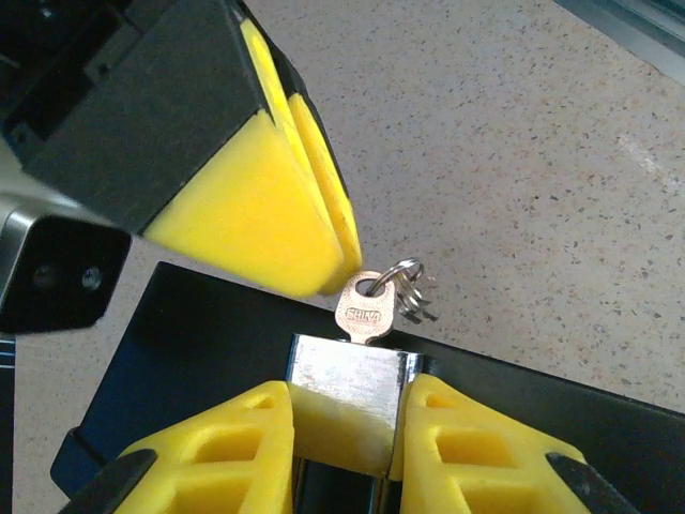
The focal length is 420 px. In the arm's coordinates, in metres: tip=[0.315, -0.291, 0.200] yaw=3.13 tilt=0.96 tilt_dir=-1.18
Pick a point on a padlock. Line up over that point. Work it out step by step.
Padlock: pixel (345, 373)
Where the gripper would land: (348, 409)
Offset right in the image ≈ 0.004 m
Offset up in the image ≈ 0.007 m
Image right, in the arm's axes = (cos(yaw), sin(yaw)) = (cos(3.13), sin(3.13)) = (-1.000, 0.012)
Image up, in the arm's axes = (-sin(yaw), cos(yaw)) = (-0.012, -1.000)
Move = offset right × image right + offset up × image up = 0.004 × (-1.000, 0.012) + 0.007 × (-0.012, -1.000) = (-0.004, -0.007) m
Goal = tip + move = (0.315, -0.291) + (-0.004, -0.007) = (0.311, -0.298) m
Length of the move = √((-0.004)² + (-0.007)²) = 0.008 m
Already lined up (within 0.02 m)? 0.008 < 0.02, so yes
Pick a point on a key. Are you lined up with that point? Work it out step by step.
Key: pixel (366, 311)
Where the gripper would land: (348, 409)
Offset right in the image ≈ 0.006 m
Offset up in the image ≈ 0.021 m
Image right, in the arm's axes = (cos(yaw), sin(yaw)) = (cos(3.13), sin(3.13)) = (-1.000, 0.012)
Image up, in the arm's axes = (-sin(yaw), cos(yaw)) = (-0.012, -1.000)
Move = offset right × image right + offset up × image up = 0.006 × (-1.000, 0.012) + 0.021 × (-0.012, -1.000) = (-0.006, -0.021) m
Goal = tip + move = (0.315, -0.291) + (-0.006, -0.021) = (0.309, -0.312) m
Length of the move = √((-0.006)² + (-0.021)²) = 0.022 m
Lined up (within 0.02 m)? 0.022 ≥ 0.02, so no
